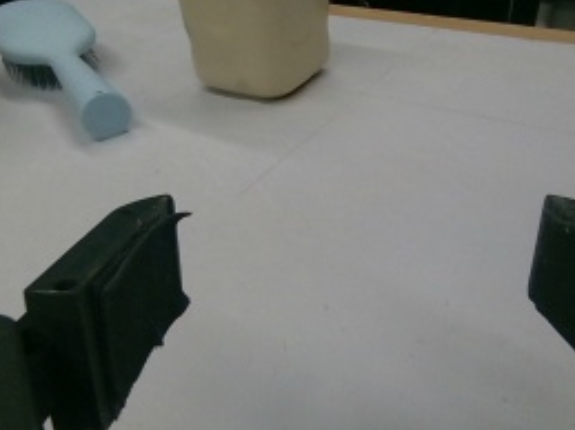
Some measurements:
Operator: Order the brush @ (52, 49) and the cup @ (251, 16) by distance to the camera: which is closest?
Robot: The cup is closer.
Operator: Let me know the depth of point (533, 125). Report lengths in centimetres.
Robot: Around 27.5 centimetres.
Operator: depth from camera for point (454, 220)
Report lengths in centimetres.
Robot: Close to 21.5 centimetres.
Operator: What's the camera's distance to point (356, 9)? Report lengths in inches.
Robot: Depth: 21.0 inches.
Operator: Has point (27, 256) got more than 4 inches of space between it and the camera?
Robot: Yep.
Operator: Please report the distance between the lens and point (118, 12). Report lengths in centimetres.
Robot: Its depth is about 54.7 centimetres.
